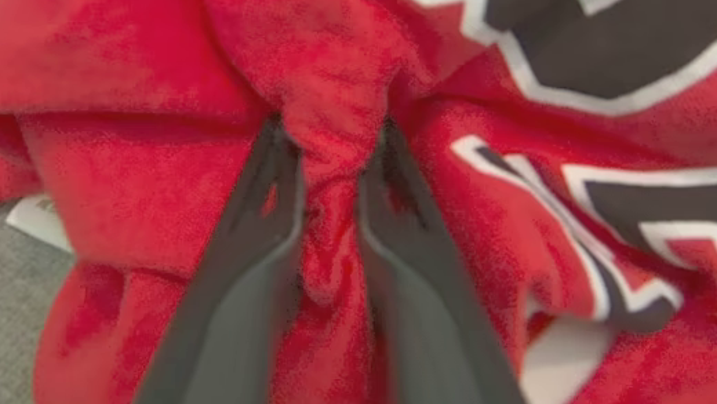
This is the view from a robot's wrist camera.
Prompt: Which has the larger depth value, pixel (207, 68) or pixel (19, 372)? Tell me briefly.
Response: Pixel (19, 372) is more distant.

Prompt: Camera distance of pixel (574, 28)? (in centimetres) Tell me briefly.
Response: Somewhere near 8.9cm.

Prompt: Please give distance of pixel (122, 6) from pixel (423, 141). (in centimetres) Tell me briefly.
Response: Straight line: 4.8cm.

